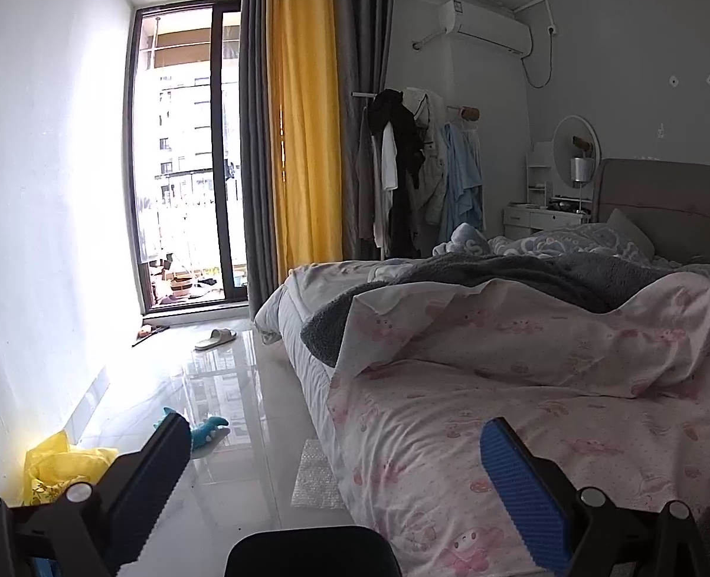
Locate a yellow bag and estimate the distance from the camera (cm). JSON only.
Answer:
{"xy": [54, 471], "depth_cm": 57.7}

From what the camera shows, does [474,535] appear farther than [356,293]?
No

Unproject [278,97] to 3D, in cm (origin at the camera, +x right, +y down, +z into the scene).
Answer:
(-42.9, -113.0, 188.5)

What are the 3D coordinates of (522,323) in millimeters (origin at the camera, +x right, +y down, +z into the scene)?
(268, 52, 535)

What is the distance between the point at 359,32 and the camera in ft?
6.45

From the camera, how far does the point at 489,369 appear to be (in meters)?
0.53

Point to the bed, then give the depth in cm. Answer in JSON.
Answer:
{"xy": [543, 397], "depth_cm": 44.7}

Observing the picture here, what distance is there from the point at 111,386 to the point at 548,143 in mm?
3268

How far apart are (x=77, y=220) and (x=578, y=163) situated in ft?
9.39

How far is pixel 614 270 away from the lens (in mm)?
537

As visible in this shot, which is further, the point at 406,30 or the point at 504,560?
the point at 406,30

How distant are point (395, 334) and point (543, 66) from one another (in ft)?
9.74

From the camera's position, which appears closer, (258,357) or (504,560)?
(504,560)

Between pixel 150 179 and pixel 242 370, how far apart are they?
63.82 inches

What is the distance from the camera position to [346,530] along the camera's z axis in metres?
0.42

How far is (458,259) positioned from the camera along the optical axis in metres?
0.64

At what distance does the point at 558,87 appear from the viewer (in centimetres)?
218.9

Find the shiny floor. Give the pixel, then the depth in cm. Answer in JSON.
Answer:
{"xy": [231, 397], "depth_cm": 129.3}

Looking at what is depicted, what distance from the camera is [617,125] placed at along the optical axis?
5.934 ft

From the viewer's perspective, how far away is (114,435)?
3.265 feet
